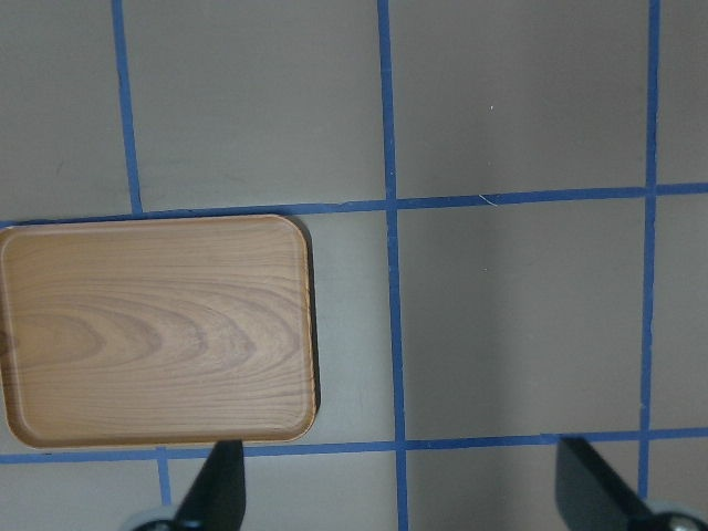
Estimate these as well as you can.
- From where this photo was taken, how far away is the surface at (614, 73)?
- Somewhere near 46.6 centimetres.
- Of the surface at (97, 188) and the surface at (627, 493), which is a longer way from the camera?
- I'd go with the surface at (97, 188).
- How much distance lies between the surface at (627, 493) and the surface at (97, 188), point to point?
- Looks like 50.1 centimetres.
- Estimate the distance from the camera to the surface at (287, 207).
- 48.8 centimetres from the camera.
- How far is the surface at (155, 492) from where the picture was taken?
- It's about 52.6 centimetres away.
